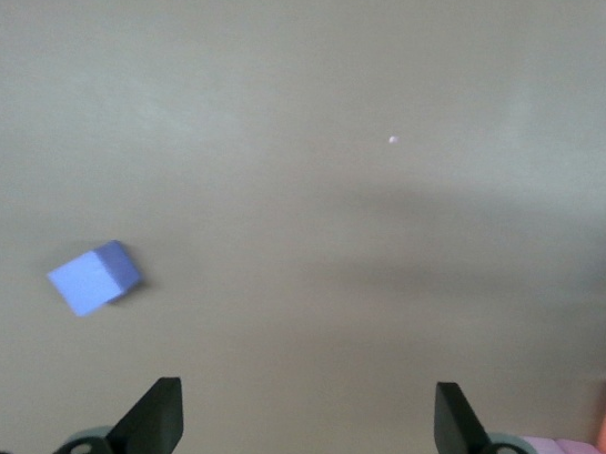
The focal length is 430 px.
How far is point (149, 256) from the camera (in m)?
0.544
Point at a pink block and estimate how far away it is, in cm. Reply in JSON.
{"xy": [581, 452], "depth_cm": 64.2}
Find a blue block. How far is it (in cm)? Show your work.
Position in the image: (100, 275)
Opposite edges: (83, 255), (108, 302)
Span in pixels = √((108 - 83)² + (302 - 255)²) = 53 px
Actual span ≈ 6.0 cm
Depth = focal length × actual span / span in pixels = 430 × 6.0 / 53 = 48.7 cm
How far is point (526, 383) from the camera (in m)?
0.635
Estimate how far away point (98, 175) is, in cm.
51.9
